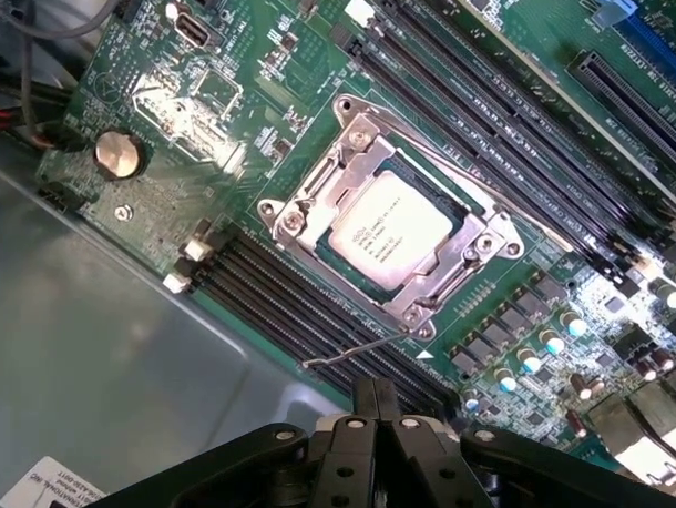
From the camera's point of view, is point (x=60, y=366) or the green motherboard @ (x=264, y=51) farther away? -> green motherboard @ (x=264, y=51)
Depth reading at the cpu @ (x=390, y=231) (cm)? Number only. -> 19
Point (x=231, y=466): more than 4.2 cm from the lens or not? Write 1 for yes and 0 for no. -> 1
